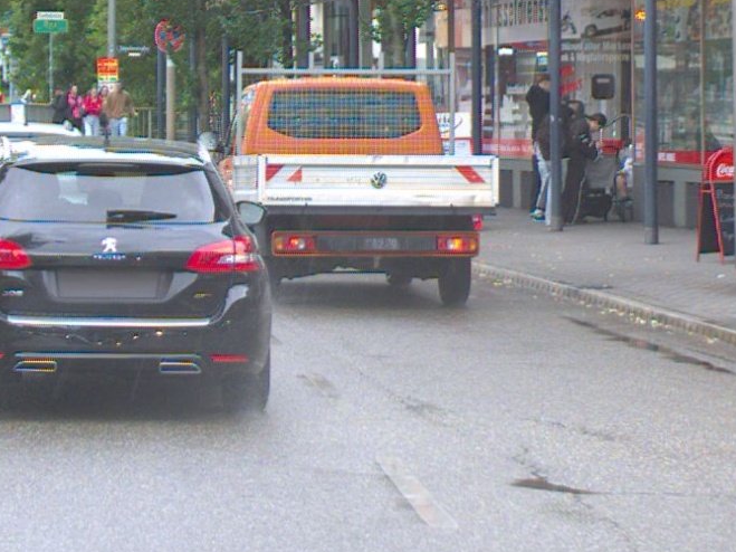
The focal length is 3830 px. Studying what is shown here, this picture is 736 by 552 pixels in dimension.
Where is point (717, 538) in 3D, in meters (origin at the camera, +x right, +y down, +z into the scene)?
(1.37, 1.02, 15.07)

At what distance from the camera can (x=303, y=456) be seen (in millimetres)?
18630

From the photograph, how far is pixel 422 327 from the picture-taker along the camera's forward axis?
2993cm

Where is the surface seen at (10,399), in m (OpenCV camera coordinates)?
(-1.84, 0.63, 19.69)

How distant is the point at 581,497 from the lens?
55.3 ft

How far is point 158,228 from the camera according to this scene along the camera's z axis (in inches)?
754

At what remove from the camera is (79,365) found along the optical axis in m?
19.0

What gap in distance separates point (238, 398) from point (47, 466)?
206 centimetres

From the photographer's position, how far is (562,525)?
1544cm

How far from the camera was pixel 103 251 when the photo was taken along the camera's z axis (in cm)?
1899

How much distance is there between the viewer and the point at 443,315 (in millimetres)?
31774

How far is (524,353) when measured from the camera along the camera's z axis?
27226 millimetres

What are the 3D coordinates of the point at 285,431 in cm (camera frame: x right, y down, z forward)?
(-42, 80, 1970)
